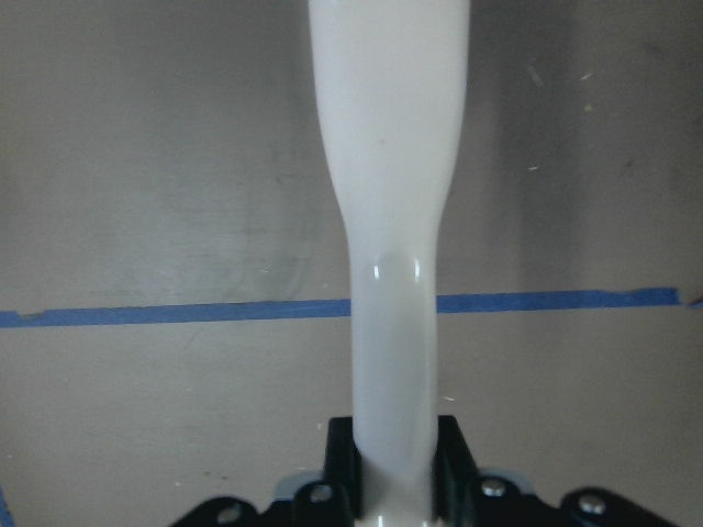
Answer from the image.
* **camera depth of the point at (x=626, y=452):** 28.2 cm.
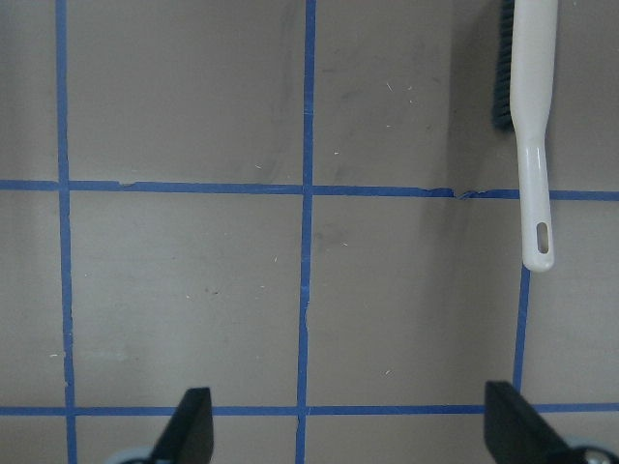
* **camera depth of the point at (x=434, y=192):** 46.8 cm.
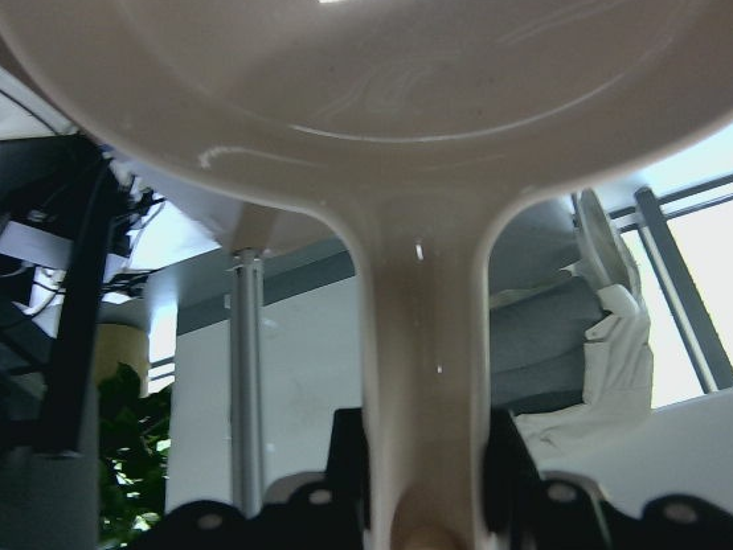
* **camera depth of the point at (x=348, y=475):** 11.9 cm.
